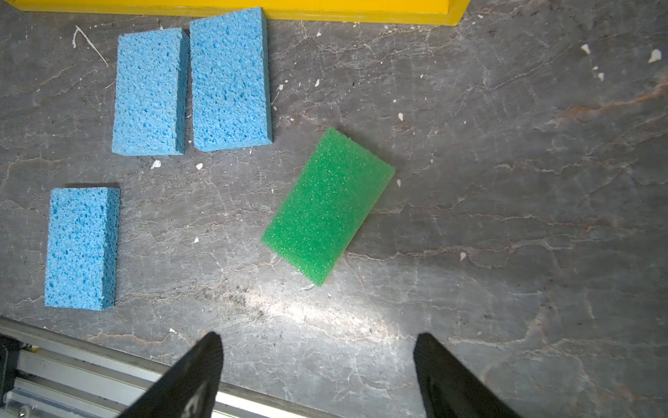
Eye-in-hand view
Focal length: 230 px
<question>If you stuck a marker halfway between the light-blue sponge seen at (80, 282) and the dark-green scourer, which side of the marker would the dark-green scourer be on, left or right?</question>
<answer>Right</answer>
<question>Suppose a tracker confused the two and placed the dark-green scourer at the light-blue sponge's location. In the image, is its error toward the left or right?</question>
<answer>Left</answer>
